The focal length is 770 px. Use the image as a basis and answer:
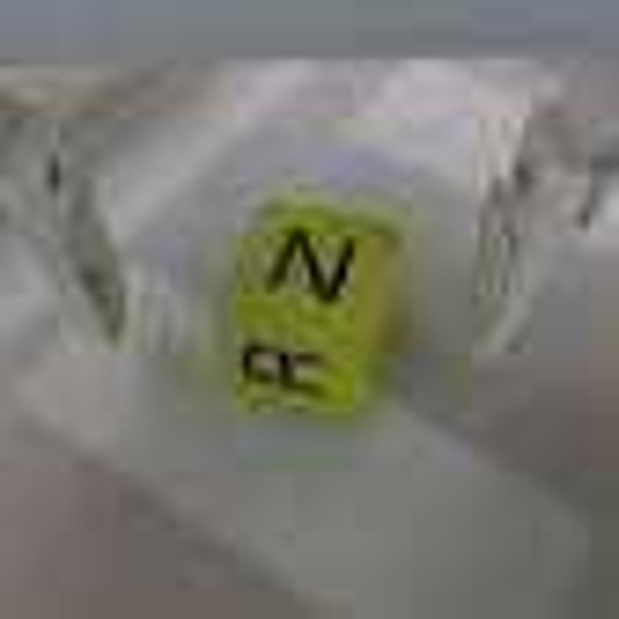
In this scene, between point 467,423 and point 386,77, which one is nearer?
point 467,423

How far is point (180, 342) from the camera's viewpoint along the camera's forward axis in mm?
204

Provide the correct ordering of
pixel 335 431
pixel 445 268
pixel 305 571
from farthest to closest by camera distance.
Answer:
pixel 445 268
pixel 335 431
pixel 305 571

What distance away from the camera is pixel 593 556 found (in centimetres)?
17.2

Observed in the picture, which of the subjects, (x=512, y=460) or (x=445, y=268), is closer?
(x=512, y=460)

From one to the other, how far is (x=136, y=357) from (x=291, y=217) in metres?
0.056

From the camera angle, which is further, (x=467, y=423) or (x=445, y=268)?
(x=445, y=268)

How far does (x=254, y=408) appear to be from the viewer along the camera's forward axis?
19.3 cm

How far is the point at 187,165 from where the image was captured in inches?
9.62

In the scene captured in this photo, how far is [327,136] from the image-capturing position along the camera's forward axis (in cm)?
25.4

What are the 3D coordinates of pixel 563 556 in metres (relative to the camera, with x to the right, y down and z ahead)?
(0.054, 0.054, 0.171)

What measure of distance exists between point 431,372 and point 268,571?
65 millimetres

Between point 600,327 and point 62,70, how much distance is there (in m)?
0.186

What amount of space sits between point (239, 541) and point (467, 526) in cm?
5.1

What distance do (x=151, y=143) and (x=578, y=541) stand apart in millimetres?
171

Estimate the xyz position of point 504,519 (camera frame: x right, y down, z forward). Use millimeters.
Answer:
(42, 47, 176)

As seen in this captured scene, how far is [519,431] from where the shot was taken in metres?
0.190

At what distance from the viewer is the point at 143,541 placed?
172 mm

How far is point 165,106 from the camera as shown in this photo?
0.261 meters

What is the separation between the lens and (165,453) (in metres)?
0.185

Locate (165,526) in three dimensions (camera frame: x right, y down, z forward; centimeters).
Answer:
(-3.4, 4.8, 17.4)

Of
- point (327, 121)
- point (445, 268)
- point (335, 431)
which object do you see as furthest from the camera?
point (327, 121)
